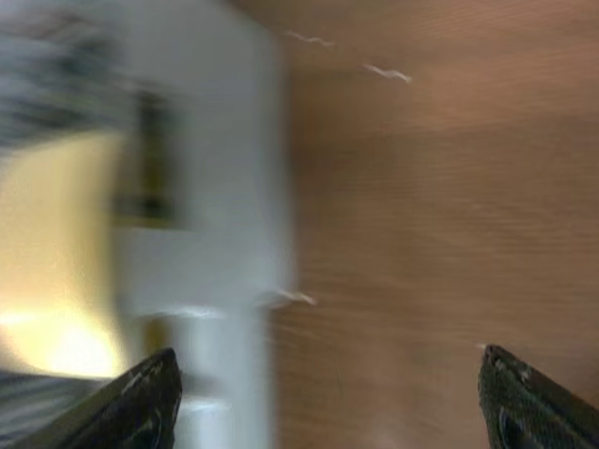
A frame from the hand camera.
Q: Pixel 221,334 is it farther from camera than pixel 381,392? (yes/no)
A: Yes.
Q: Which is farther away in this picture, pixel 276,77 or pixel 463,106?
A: Pixel 276,77.
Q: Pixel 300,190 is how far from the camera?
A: 214 millimeters.
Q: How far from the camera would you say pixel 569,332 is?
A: 161 millimeters.
